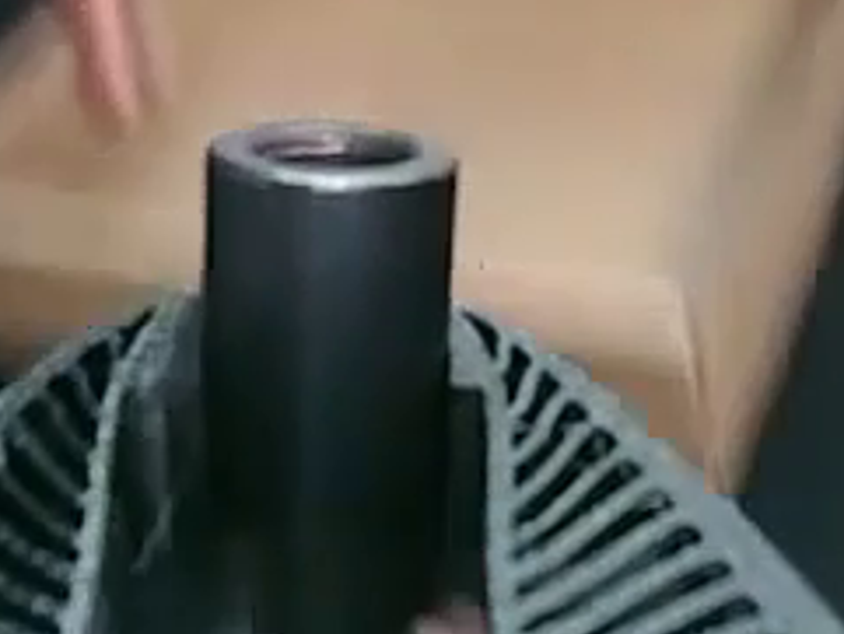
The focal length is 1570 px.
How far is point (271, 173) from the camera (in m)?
0.116
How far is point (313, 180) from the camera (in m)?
0.115
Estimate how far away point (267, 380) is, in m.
0.118
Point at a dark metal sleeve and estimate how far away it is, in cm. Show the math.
Location: (323, 215)
Edge pixels: (206, 392), (441, 401)
Size in pixels = sqrt((441 - 206)**2 + (401 - 392)**2) = 235 px
Actual size ~ 1.8 cm
Distance from the camera = focal length * actual size / size in pixels = 1570 * 1.8 / 235 = 12.0 cm
